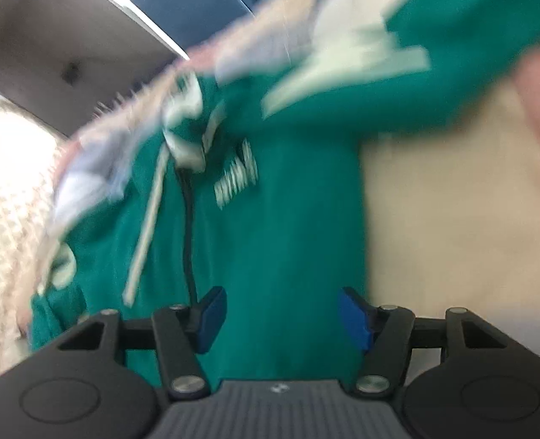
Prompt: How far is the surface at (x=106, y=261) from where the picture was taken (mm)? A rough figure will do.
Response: 522 millimetres

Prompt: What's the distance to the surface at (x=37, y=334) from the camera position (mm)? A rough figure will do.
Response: 515 millimetres

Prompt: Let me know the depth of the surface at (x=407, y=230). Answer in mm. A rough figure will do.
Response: 213 millimetres

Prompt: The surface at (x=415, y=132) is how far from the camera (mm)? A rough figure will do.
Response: 236 millimetres

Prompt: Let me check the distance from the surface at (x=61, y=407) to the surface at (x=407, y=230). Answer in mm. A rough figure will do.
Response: 222 millimetres

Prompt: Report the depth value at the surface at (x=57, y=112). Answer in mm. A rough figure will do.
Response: 1152 millimetres

